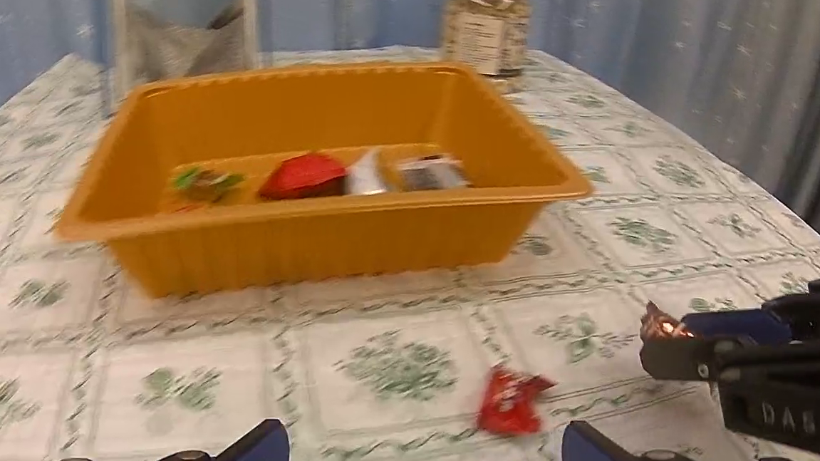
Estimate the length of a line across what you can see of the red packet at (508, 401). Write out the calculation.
Actual size ≈ 2.2 cm
Edges: (484, 394), (534, 410)
Apparent size = √((534 - 484)² + (410 - 394)²) = 52 px
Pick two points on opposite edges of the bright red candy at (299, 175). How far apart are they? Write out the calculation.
Actual size ≈ 4.9 cm
Edges: (268, 178), (346, 172)
Apparent size = √((346 - 268)² + (178 - 172)²) = 78 px
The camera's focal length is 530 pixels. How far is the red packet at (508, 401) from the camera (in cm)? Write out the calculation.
Depth = focal length × actual size / apparent size = 530 × 2.2 / 52 = 22.4 cm
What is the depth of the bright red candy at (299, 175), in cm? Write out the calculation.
Depth = focal length × actual size / apparent size = 530 × 4.9 / 78 = 33.3 cm
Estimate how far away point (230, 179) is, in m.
0.341
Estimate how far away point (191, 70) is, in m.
0.456
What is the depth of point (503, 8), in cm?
51.5
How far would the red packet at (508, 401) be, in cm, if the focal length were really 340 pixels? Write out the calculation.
Depth = focal length × actual size / apparent size = 340 × 2.2 / 52 = 14.4 cm
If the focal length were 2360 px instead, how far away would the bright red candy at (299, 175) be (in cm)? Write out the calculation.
Depth = focal length × actual size / apparent size = 2360 × 4.9 / 78 = 148.3 cm
